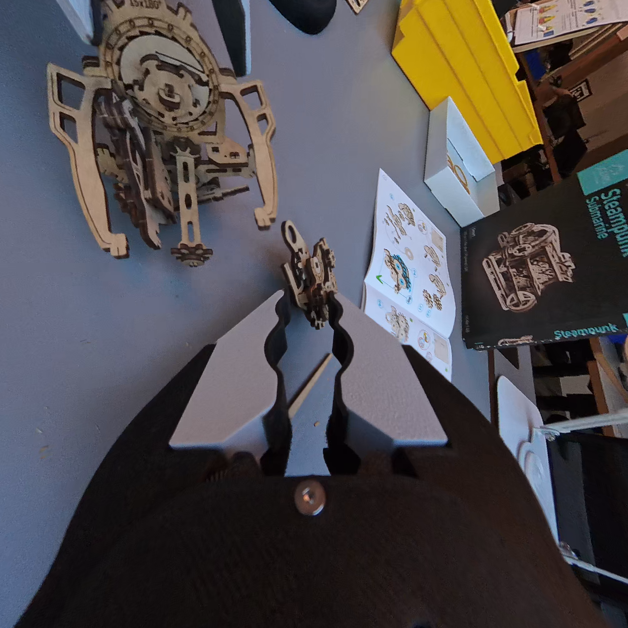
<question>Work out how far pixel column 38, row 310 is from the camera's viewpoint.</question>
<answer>10.2cm</answer>
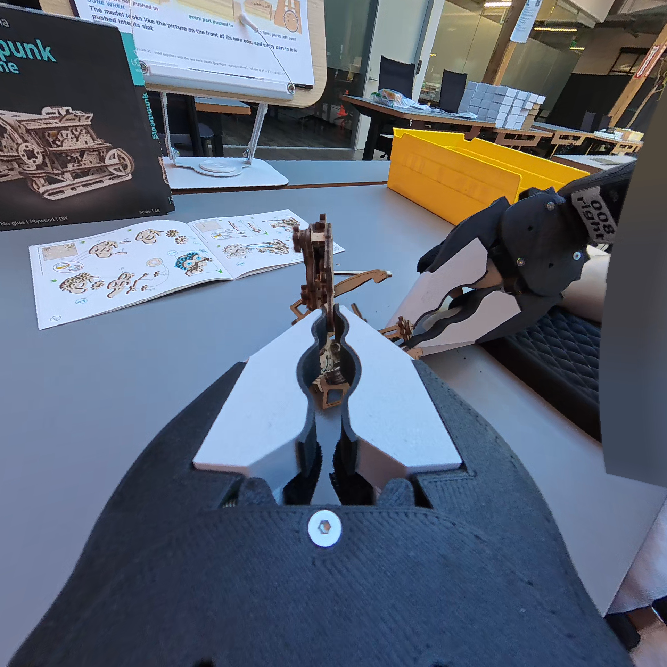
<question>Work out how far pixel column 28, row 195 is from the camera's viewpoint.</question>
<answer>28.9cm</answer>
